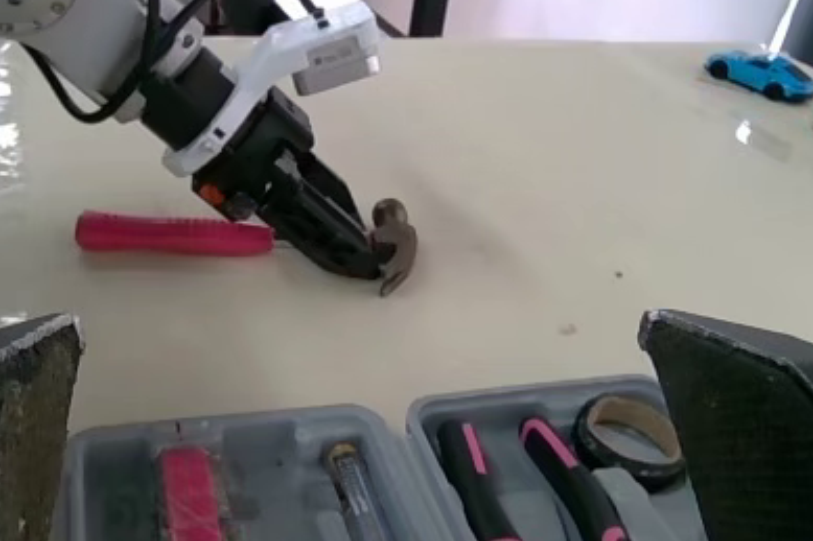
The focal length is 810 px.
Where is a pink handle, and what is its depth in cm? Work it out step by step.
Location: (101, 232)
Edges: (76, 231), (272, 238)
Apparent size = √((272 - 76)² + (238 - 231)²) = 196 px
Actual size ≈ 10.2 cm
Distance = focal length · actual size / apparent size = 810 · 10.2 / 196 = 42.2 cm
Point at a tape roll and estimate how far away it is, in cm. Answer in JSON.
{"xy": [657, 466], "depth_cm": 29.8}
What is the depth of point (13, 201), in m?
0.46
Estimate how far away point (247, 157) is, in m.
0.39
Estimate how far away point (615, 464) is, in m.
0.30
